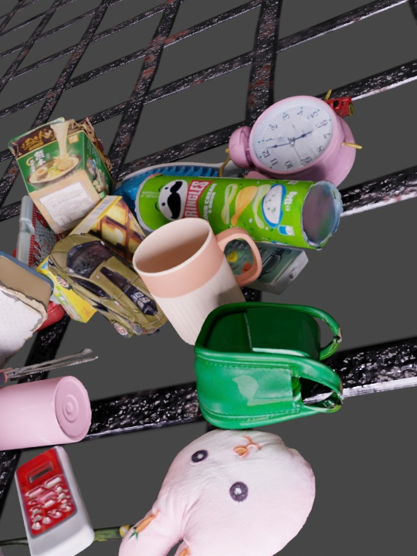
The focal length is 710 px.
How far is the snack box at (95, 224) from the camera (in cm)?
86.6
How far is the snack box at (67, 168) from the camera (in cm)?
92.3
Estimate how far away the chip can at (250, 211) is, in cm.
78.4
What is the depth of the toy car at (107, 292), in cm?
79.0
